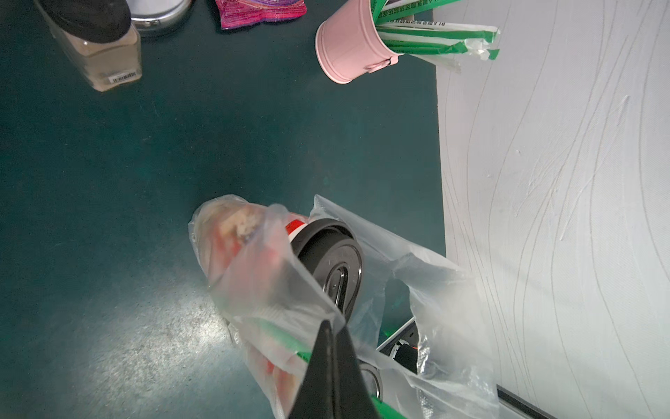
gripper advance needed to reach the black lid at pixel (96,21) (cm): 11.1
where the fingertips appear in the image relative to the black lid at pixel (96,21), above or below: below
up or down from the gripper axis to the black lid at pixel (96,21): up
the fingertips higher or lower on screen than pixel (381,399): higher
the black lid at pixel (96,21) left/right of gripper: left
